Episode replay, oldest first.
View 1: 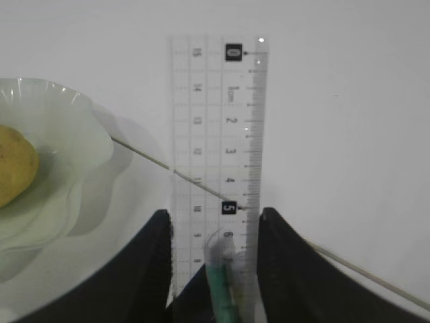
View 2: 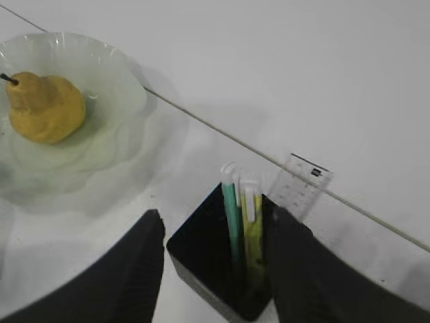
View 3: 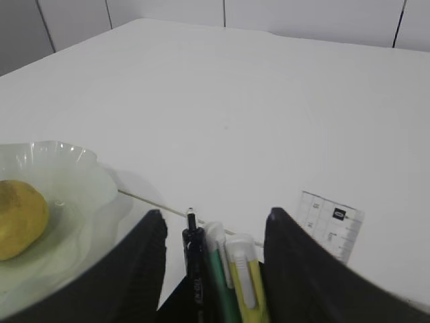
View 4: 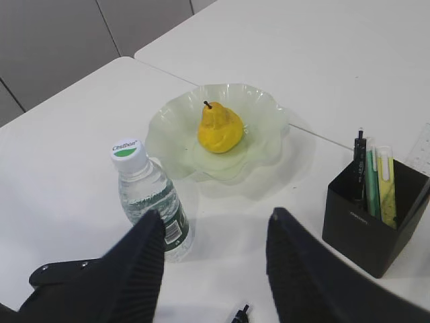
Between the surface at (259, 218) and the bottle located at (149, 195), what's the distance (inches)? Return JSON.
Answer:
{"answer_in": 6.6}
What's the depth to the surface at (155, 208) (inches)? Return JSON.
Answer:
{"answer_in": 13.6}
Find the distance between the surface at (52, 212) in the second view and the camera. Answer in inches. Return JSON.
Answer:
{"answer_in": 13.2}
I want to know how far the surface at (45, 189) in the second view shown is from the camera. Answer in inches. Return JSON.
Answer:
{"answer_in": 13.7}
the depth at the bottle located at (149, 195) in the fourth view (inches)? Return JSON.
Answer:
{"answer_in": 13.3}
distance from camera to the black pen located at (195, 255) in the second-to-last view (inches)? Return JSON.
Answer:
{"answer_in": 6.6}
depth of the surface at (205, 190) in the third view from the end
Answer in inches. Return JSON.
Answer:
{"answer_in": 13.8}
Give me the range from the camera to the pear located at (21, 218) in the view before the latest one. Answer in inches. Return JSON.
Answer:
{"answer_in": 11.6}
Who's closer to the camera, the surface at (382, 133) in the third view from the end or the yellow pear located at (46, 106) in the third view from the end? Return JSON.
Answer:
{"answer": "yellow pear located at (46, 106) in the third view from the end"}
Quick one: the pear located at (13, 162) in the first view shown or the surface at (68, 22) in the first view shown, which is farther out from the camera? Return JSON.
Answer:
{"answer": "surface at (68, 22) in the first view shown"}
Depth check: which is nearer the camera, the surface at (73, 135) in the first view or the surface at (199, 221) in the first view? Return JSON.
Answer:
{"answer": "surface at (199, 221) in the first view"}
